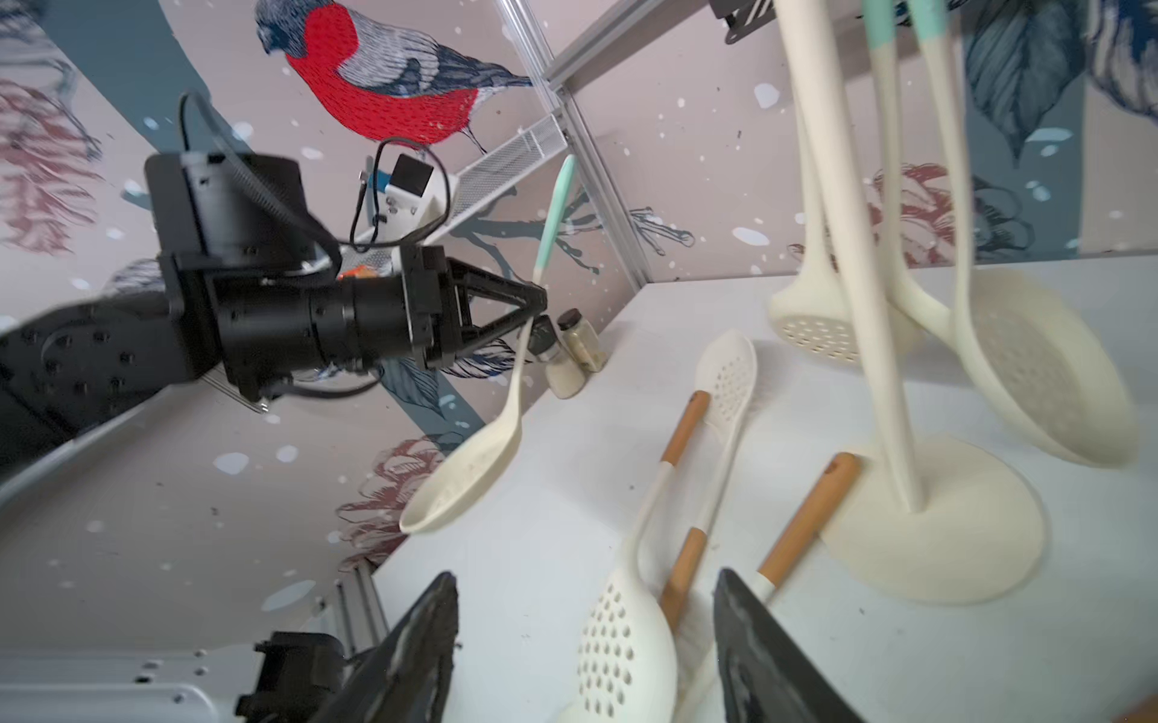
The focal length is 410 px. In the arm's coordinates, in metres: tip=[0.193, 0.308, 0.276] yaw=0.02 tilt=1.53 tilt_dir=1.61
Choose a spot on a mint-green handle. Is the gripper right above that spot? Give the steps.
Mint-green handle: pixel (930, 31)
Where the gripper would land: below the image
Gap right in the image ≈ 0.173 m
Gap up in the image ≈ 0.137 m
Image right, in the arm's axes = (cos(yaw), sin(yaw)) = (cos(0.02), sin(0.02)) = (1.000, 0.020)
Image up, in the arm's axes = (-sin(yaw), cos(yaw)) = (-0.020, 1.000)
Move = gap right · image right + gap up · image up = 0.173 · (1.000, 0.020) + 0.137 · (-0.020, 1.000) = (0.170, 0.140) m
Goal = tip + move = (0.193, 0.308) + (0.170, 0.140) = (0.363, 0.448) m
Length of the move = √(0.170² + 0.140²) = 0.220 m
Lined up (within 0.02 m)? 0.220 ≥ 0.02, so no
